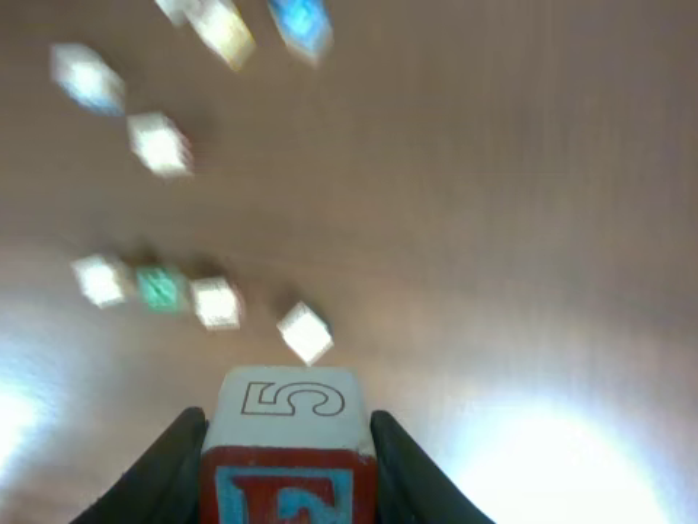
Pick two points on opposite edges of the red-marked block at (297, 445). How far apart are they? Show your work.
True size ≈ 2.7 cm
Opposite edges: (204, 445), (372, 445)
Apparent size = 372 − 204 = 168 px
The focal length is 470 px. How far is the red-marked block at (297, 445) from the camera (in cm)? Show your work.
Distance = focal length × true size ÷ apparent size = 470 × 2.7 ÷ 168 = 7.6 cm
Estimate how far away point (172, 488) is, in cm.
6.7
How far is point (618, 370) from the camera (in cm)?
38.2
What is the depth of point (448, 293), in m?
0.397
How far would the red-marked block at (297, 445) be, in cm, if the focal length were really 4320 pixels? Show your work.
Distance = focal length × true size ÷ apparent size = 4320 × 2.7 ÷ 168 = 69.4 cm
